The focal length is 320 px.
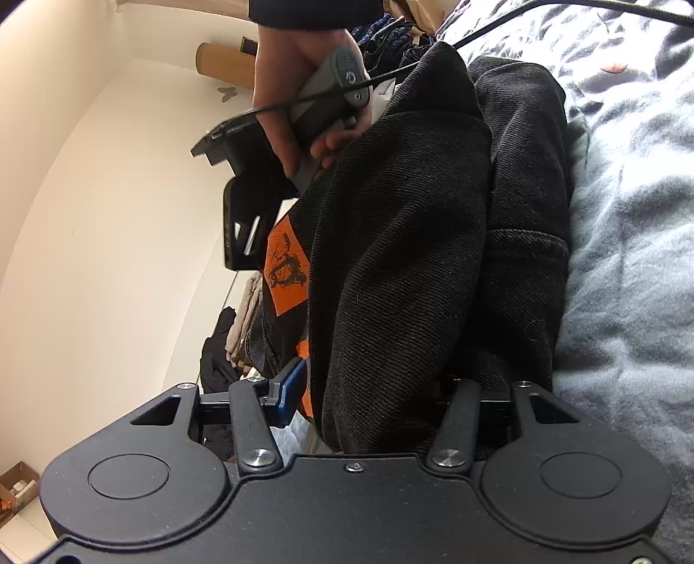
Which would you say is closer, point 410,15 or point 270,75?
point 270,75

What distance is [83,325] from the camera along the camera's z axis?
1.45 meters

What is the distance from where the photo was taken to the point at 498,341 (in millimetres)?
113

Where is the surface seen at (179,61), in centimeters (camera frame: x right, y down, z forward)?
(-131.9, -168.0, 172.9)

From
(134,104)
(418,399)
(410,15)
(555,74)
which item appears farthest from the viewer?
(134,104)

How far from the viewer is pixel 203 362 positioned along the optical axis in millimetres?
1325

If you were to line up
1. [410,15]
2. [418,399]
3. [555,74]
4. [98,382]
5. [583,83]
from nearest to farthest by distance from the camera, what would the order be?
1. [418,399]
2. [583,83]
3. [555,74]
4. [410,15]
5. [98,382]

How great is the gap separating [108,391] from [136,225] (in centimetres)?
102.7

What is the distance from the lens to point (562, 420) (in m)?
0.07

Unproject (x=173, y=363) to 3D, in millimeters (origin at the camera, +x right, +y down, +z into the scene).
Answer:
(-1004, 430, 1556)

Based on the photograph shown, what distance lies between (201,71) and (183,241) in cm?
121.7

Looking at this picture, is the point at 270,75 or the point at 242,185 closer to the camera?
the point at 270,75

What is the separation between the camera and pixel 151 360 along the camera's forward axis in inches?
61.37

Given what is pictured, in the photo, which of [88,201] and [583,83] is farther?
[88,201]

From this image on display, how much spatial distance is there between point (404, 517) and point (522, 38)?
1.216 feet

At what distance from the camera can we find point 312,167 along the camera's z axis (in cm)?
22.8

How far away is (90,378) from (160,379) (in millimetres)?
514

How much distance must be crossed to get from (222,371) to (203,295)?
57.5cm

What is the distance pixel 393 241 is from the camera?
106 mm

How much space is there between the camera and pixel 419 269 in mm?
106

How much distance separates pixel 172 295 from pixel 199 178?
73.4 centimetres

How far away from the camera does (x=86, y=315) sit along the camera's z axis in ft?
4.81

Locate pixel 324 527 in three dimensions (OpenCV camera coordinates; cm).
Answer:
(-0.5, 4.0, 4.3)
